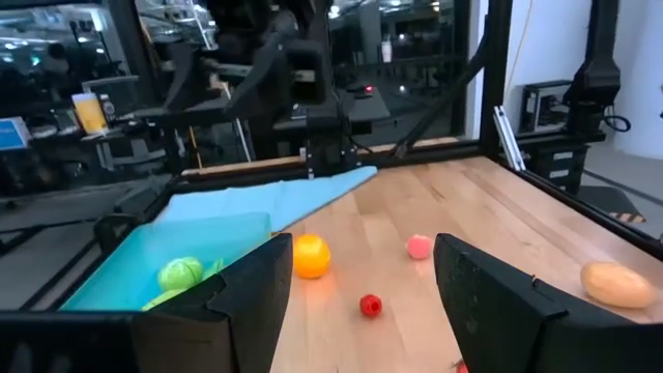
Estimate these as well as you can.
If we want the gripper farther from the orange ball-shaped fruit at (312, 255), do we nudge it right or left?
right
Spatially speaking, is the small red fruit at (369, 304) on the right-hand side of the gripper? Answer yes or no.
yes
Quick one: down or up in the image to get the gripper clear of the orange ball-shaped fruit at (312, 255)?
up
